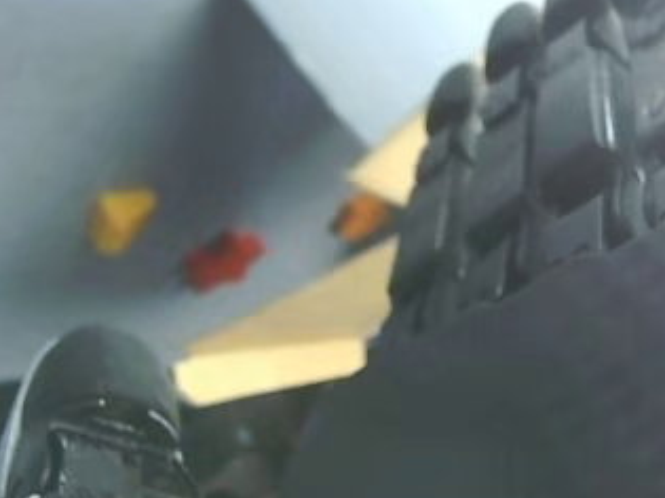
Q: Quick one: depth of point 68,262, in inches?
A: 18.9 in.
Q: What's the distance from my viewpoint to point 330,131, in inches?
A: 19.9 in.
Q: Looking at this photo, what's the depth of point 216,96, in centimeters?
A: 41.6 cm.
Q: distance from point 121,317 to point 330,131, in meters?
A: 0.216 m.
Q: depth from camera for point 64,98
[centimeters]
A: 36.5 cm.
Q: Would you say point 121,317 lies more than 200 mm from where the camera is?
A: Yes.
